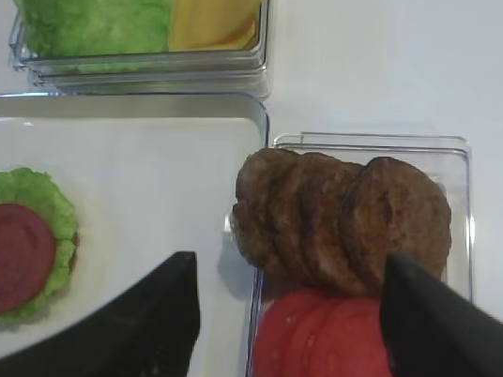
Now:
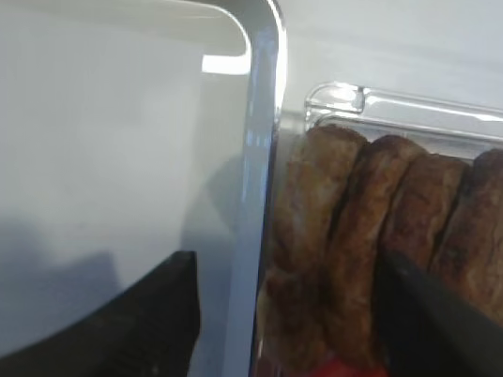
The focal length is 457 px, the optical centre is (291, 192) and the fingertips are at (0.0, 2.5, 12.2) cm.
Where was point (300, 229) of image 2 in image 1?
[246, 179]
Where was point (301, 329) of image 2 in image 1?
[251, 230]
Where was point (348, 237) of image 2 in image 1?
[279, 192]
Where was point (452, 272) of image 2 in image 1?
[347, 213]
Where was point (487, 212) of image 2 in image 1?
[369, 182]
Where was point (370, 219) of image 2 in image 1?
[291, 182]
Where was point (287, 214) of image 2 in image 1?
[240, 173]
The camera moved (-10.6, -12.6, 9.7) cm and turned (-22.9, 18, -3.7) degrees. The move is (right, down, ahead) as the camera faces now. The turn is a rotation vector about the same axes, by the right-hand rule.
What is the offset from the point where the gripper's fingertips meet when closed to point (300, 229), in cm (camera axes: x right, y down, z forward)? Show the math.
Match in image 1: (246, 179)
Lens distortion: small
With the camera's turn undone = (246, 179) rotated by (22.9, -18, 3.7) degrees = (83, -38)
Disparity in y = -38 − 229 = -267 px
Pixels from centre = -38 − 192 = -230 px
Depth = (focal length × move down − pixels from centre × move ahead) / disparity = (457 × (-12.6) − (-230) × 9.7) / (-267) = (-5758.2 − (-2231)) / (-267) = -3527.2 / (-267) = 13.2 cm
Right of the camera = (x − centre x) × depth / focal length = (300 − 291) × 13.2 / 457 = 0.3 cm
Down from the camera = (y − centre y) × depth / focal length = (229 − 192) × 13.2 / 457 = 1.1 cm
From the fingertips = (right, down, depth) − fingertips = (0.3, 1.1, 13.2) − (0.0, 2.5, 12.2) = (0.3, -1.4, 1.0) cm
Between the fingers? maybe
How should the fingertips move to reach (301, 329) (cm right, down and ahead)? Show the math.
Match in image 1: (251, 230)
Lens distortion: small
With the camera's turn undone = (251, 230) rotated by (22.9, -18, 3.7) degrees = (92, 27)
Disparity in y = 27 − 329 = -302 px
Pixels from centre = 27 − 192 = -165 px
Depth = (focal length × move down − pixels from centre × move ahead) / disparity = (457 × (-12.6) − (-165) × 9.7) / (-302) = (-5758.2 − (-1600.5)) / (-302) = -4157.7 / (-302) = 13.8 cm
Right of the camera = (x − centre x) × depth / focal length = (301 − 291) × 13.8 / 457 = 0.3 cm
Down from the camera = (y − centre y) × depth / focal length = (329 − 192) × 13.8 / 457 = 4.1 cm
From the fingertips = (right, down, depth) − fingertips = (0.3, 4.1, 13.8) − (0.0, 2.5, 12.2) = (0.3, 1.6, 1.6) cm
Between the fingers? no
